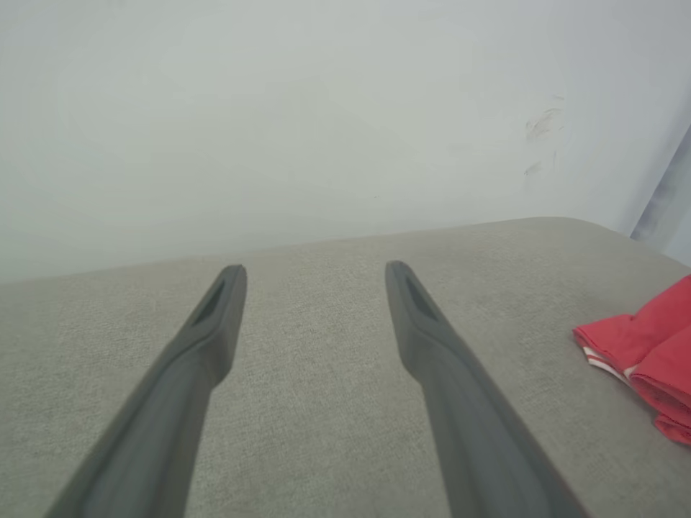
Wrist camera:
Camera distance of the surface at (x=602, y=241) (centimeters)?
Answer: 50.8 cm
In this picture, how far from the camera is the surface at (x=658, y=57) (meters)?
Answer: 0.735 m
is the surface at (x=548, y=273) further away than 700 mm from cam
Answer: No
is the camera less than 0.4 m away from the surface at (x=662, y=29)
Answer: No
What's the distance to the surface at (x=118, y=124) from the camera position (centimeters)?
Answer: 44.9 cm
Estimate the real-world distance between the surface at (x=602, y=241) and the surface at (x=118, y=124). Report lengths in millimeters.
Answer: 691 mm
